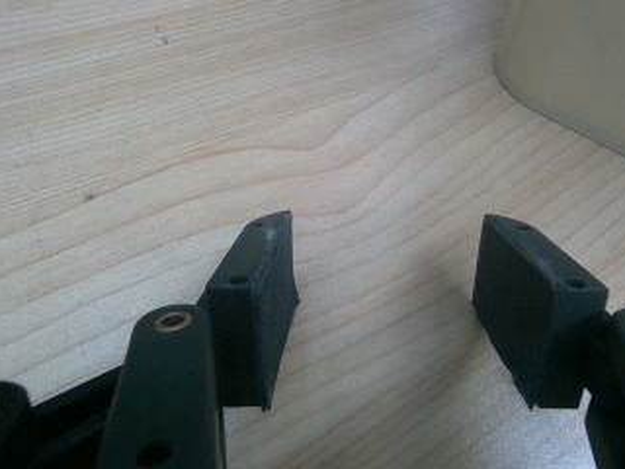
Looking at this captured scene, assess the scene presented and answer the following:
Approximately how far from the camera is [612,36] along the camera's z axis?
0.11 metres

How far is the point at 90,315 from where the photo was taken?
0.11 metres

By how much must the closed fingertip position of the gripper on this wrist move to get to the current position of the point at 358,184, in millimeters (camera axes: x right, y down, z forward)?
(-5, -22, 14)

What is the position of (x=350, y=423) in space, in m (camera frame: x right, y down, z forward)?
(0.009, 0.042, 0.094)

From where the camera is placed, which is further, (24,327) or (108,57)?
(108,57)

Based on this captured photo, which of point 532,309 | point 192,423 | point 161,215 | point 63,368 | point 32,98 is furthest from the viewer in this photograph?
point 32,98

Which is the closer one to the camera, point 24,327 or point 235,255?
point 235,255

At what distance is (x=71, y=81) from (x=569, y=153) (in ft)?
0.55

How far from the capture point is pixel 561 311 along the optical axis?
6.5cm

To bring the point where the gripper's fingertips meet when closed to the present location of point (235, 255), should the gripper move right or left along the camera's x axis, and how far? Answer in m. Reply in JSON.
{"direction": "left", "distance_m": 0.033}

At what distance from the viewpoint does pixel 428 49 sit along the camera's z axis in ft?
0.52

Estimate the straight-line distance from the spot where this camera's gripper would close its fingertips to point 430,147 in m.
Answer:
0.04

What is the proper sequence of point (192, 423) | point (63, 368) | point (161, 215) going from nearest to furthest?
point (192, 423), point (63, 368), point (161, 215)

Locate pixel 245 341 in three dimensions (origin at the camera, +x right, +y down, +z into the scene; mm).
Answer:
(-11, 18, 72)

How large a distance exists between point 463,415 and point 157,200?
0.10m

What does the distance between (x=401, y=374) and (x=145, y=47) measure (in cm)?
14.2

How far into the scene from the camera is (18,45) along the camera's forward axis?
0.16m

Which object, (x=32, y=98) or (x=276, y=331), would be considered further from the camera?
(x=32, y=98)

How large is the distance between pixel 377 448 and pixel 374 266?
4.4cm

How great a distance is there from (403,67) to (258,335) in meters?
0.12

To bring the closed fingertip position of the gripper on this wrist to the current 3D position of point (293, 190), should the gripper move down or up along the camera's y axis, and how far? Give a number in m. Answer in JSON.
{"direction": "up", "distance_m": 0.020}

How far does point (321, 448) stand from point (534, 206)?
90 mm

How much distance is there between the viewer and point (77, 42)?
0.16m

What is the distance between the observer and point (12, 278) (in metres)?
0.11

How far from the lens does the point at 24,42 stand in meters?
0.16

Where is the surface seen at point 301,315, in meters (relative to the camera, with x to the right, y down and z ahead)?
(-0.002, 0.020, 0.107)

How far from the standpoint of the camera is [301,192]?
12.5 centimetres
